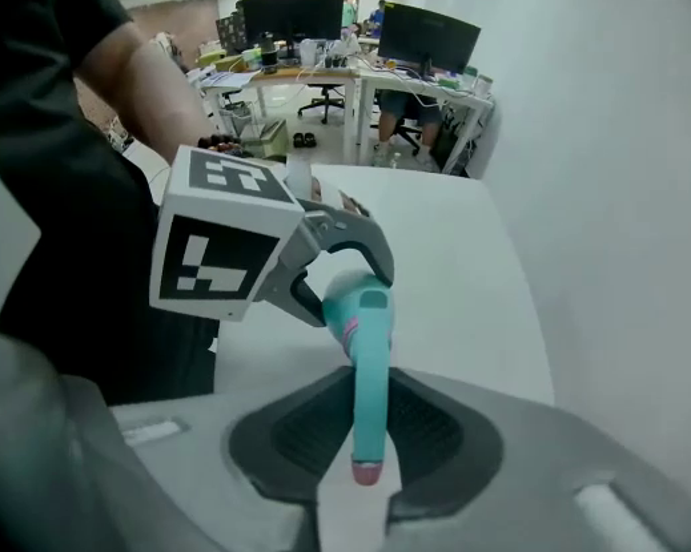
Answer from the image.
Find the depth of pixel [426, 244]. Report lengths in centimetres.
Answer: Approximately 38 centimetres
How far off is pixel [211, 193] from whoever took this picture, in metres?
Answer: Approximately 0.07 metres
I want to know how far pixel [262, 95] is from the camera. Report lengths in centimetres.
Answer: Approximately 160 centimetres
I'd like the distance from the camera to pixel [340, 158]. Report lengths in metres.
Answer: Approximately 1.65 metres
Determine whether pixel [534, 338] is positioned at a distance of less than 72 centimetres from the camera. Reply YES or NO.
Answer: YES
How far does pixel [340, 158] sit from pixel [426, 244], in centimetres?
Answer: Approximately 162 centimetres
